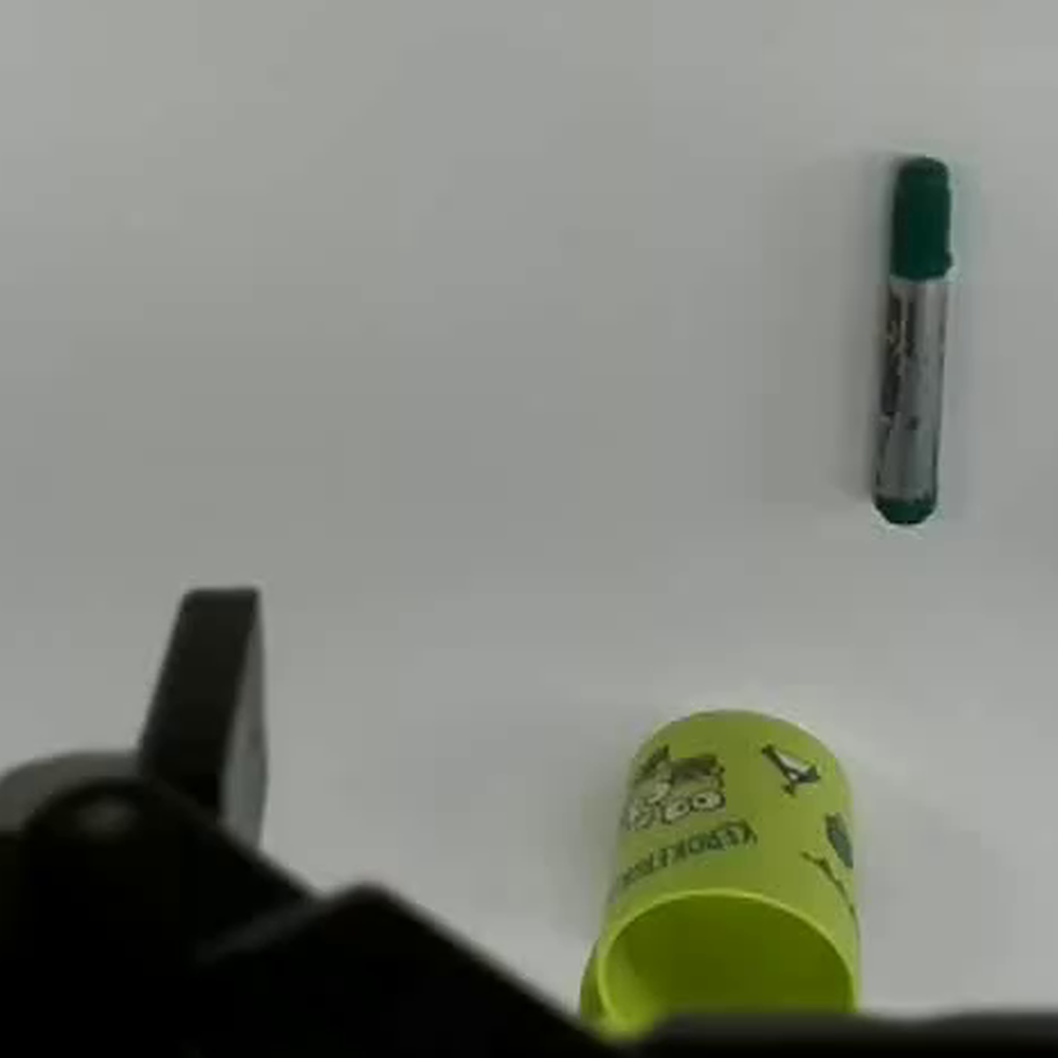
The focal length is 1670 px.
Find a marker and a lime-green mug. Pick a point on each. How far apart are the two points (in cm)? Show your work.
Marker: pixel (918, 240), depth: about 49.7 cm
Lime-green mug: pixel (736, 883), depth: about 53.4 cm
Offset in the image plane: about 20.7 cm
Depth offset = 53.4 - 49.7 = 3.7 cm
Total distance = sqrt(offset in the image plane^2 + depth offset^2) = sqrt(20.7^2 + 3.7^2) = 21.0 cm
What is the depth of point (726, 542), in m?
0.58
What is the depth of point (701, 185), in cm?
51.8
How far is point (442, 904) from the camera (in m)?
0.69
